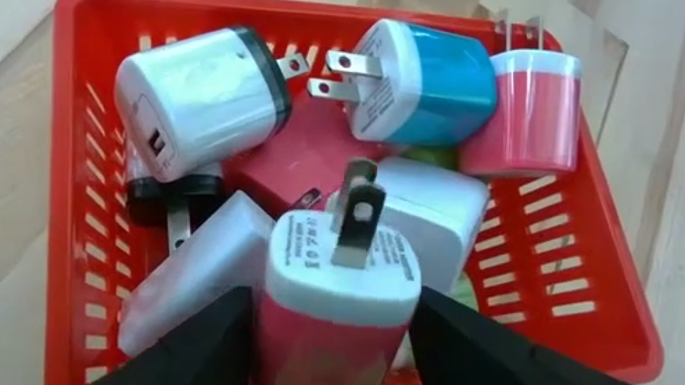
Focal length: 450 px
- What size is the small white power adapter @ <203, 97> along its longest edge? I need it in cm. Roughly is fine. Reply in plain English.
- Probably 5 cm.
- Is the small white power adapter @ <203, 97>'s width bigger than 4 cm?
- No.
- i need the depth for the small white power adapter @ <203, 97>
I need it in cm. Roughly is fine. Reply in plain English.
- Estimated at 10 cm.
